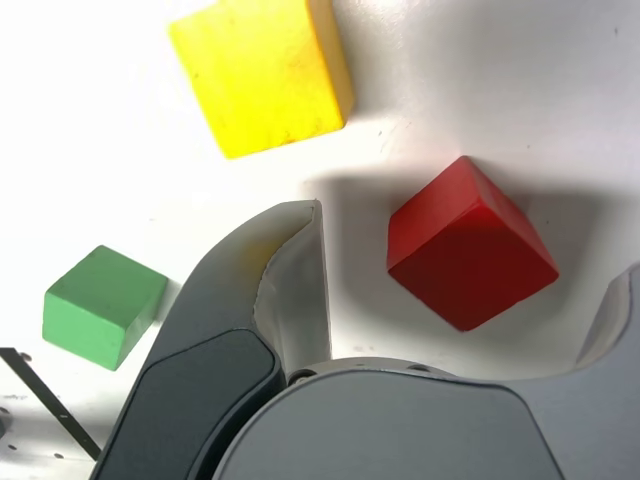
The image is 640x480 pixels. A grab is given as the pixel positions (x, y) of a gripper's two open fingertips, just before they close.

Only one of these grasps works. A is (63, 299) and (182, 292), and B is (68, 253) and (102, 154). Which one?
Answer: A

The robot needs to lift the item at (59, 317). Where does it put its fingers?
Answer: [[64, 269], [171, 321]]

